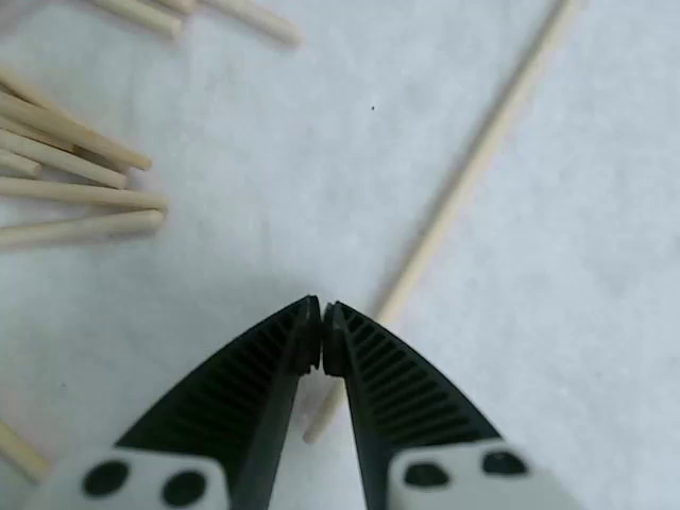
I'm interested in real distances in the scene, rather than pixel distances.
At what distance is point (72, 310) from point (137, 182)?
4.3 cm

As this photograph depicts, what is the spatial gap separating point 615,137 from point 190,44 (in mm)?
136

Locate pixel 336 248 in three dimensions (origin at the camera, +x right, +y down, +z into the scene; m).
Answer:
(-0.004, -0.002, 0.145)

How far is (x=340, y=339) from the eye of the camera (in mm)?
120

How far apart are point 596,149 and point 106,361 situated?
16.1 cm

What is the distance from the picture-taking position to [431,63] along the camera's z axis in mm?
152

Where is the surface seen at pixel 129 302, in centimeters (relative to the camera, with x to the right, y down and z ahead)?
(-6.6, 1.4, 14.3)

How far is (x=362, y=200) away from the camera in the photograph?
147mm

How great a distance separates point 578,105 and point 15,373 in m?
0.188

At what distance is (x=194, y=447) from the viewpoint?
0.083m

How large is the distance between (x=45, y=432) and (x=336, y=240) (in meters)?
0.102

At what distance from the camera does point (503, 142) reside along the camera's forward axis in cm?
14.8

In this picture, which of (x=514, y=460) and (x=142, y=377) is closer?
(x=514, y=460)

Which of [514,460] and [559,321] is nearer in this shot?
[514,460]

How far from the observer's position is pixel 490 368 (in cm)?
14.2

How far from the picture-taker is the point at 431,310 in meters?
0.144

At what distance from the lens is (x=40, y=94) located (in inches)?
5.95

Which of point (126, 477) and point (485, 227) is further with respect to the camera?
point (485, 227)

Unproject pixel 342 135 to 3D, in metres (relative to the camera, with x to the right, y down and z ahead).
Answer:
(-0.002, -0.037, 0.150)

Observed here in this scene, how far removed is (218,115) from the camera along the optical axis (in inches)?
5.92

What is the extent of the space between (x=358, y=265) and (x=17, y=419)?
0.110 m
